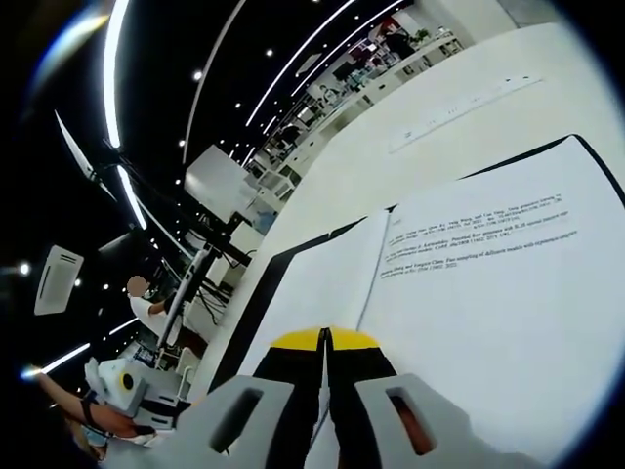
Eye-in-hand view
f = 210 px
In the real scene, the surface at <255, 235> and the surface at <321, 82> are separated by 4.9 m, point to point.
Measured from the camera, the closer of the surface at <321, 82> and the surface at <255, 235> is the surface at <255, 235>.
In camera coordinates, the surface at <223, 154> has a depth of 4.3 m.
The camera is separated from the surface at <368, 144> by 0.4 m.
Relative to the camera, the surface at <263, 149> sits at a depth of 5.2 m.
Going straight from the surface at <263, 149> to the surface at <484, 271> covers 5.9 m.
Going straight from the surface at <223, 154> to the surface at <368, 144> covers 5.0 m.
